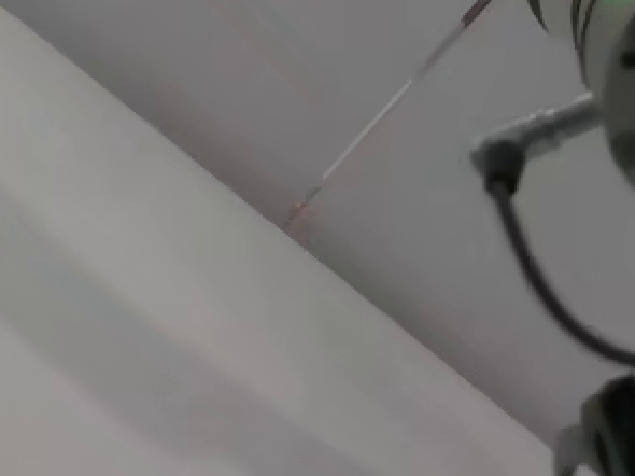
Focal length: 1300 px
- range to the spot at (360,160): 84.8cm
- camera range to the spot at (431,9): 79.4cm
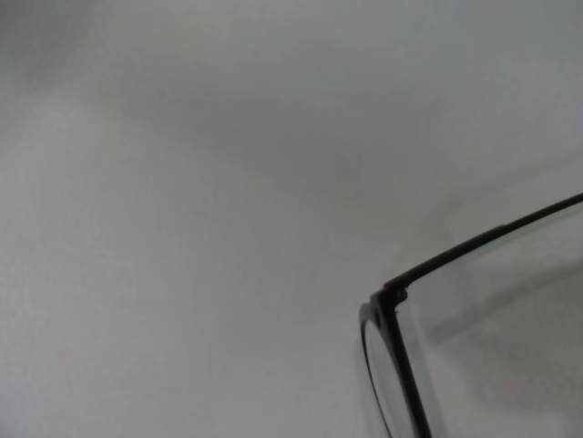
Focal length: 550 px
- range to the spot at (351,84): 21.4cm
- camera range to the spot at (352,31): 21.7cm
